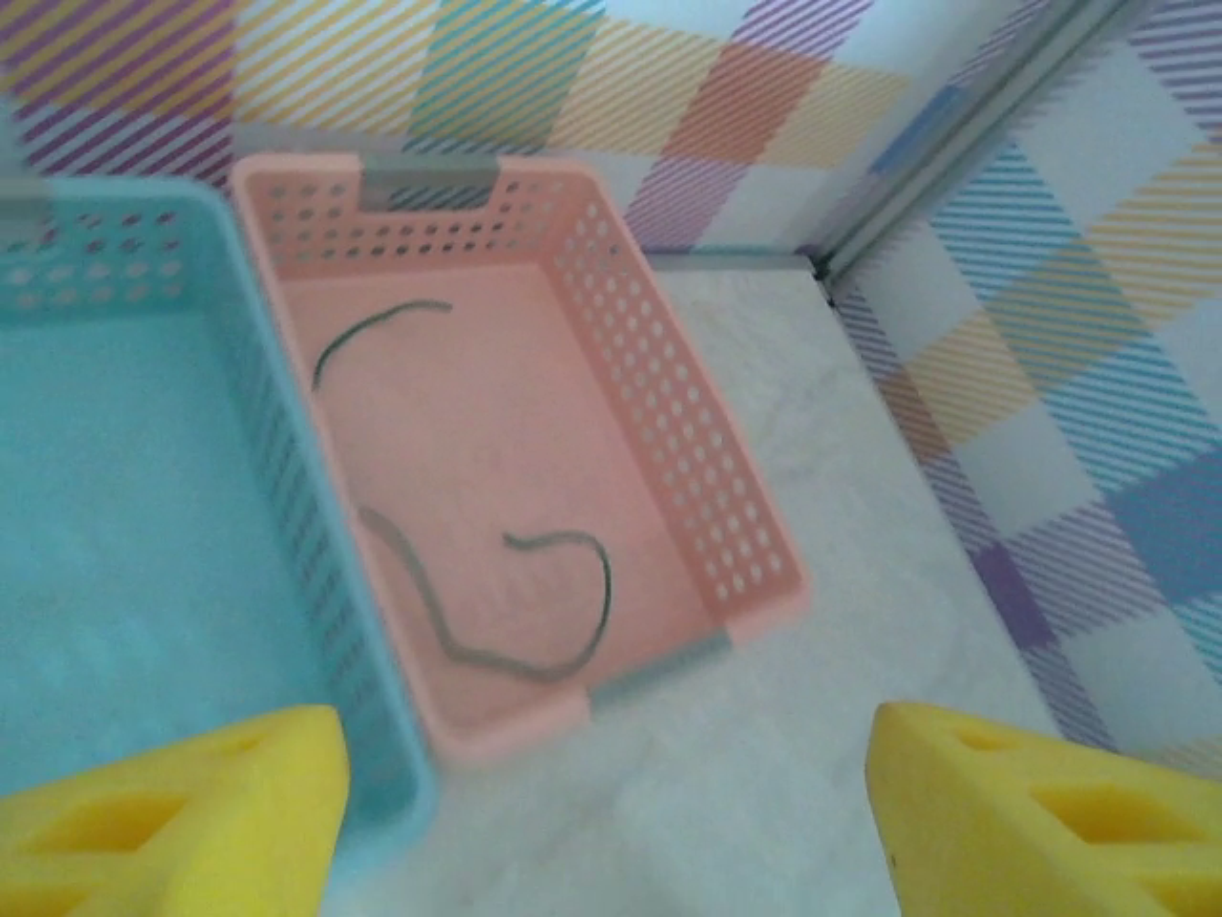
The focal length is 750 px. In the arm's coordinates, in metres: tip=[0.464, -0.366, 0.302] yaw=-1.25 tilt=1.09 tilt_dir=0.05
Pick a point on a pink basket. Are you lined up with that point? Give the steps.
Pink basket: at (755, 574)
Spot straight below the gripper: (305, 879)
Offset right in the picture ≈ 0.198 m
Offset up in the picture ≈ 0.146 m
Picture right, in the arm's axes = (cos(yaw), sin(yaw)) = (cos(-1.25), sin(-1.25)) = (0.315, -0.949)
Picture up, in the arm's axes = (-sin(yaw), cos(yaw)) = (0.949, 0.315)
Move = offset right × picture right + offset up × picture up = 0.198 × (0.315, -0.949) + 0.146 × (0.949, 0.315) = (0.201, -0.142) m
New position = tip + move = (0.464, -0.366) + (0.201, -0.142) = (0.665, -0.508) m
Distance to move = √(0.201² + (-0.142)²) = 0.246 m
Lined up (within 0.02 m)? 0.246 ≥ 0.02, so no
